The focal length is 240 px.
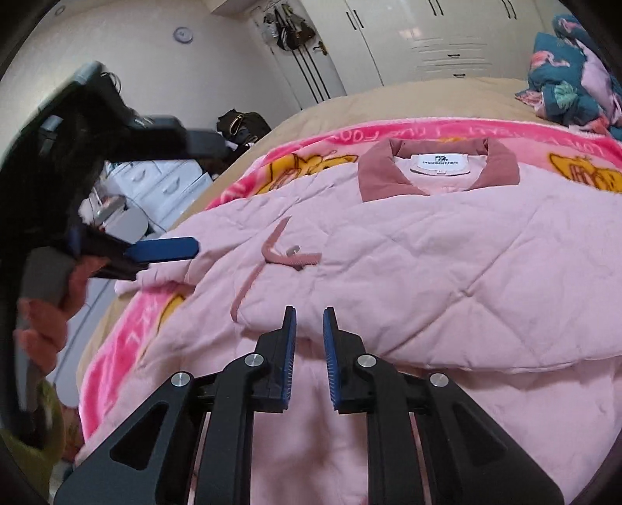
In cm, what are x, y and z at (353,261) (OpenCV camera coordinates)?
(3.4, 0.4, 18.3)

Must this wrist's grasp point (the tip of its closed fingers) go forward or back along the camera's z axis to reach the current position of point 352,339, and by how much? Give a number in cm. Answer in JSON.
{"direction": "back", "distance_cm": 3.6}

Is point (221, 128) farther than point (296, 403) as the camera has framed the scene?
Yes

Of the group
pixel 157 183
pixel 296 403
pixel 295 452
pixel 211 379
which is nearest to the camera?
pixel 211 379

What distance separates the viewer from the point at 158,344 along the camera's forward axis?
23.4cm

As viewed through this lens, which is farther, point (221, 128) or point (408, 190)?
point (221, 128)

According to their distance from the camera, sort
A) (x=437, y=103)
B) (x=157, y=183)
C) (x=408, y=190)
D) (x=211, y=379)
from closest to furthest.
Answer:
(x=211, y=379)
(x=408, y=190)
(x=437, y=103)
(x=157, y=183)

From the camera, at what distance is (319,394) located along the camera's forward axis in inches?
5.74

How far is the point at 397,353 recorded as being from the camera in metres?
0.14

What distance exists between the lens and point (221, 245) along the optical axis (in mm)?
316

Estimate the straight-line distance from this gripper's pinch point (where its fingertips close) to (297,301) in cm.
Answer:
5.6

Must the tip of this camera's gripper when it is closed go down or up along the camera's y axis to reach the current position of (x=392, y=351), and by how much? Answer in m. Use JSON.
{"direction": "down", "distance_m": 0.025}

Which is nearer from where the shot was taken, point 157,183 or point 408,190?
point 408,190

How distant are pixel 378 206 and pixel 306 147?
360 millimetres

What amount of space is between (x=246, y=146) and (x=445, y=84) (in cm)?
139.7

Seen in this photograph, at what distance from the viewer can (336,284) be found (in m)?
0.18

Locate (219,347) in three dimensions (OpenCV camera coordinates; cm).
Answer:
(-8.7, 8.9, 20.6)

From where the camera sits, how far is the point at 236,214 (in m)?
0.38

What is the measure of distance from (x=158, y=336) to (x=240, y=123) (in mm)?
2076

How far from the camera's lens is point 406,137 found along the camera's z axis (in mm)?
424

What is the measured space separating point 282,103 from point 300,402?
11.072 feet

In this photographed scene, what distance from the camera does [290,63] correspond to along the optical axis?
90.38 inches

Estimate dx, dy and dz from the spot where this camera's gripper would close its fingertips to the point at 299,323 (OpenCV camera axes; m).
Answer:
(-0.009, 0.015, 0.048)

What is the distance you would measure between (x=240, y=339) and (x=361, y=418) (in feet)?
0.43

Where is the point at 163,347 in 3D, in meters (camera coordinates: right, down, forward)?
(-0.172, 0.108, 0.228)

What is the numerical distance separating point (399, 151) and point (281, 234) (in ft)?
0.79

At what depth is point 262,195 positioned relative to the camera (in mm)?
381
